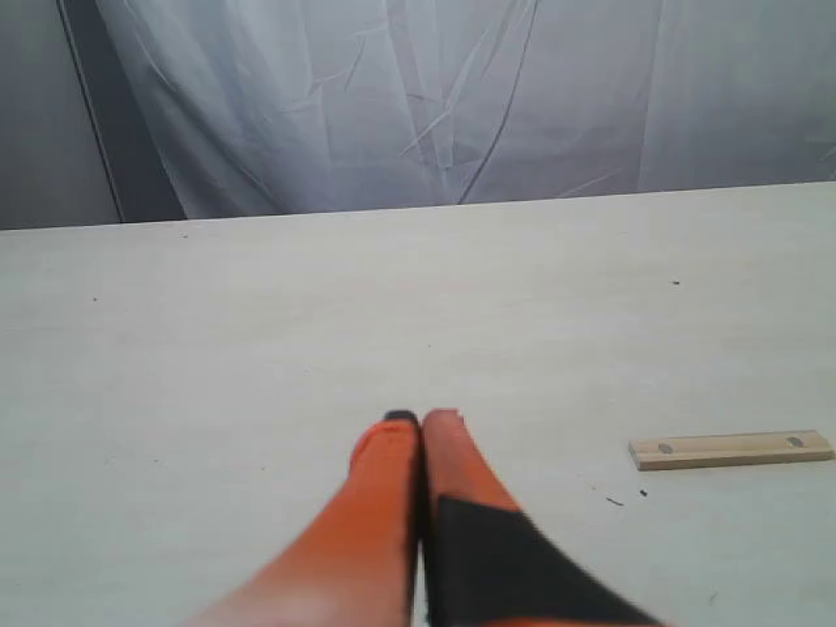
Right now, the holed stick near 730,450 is 31.4 cm from the gripper tips.
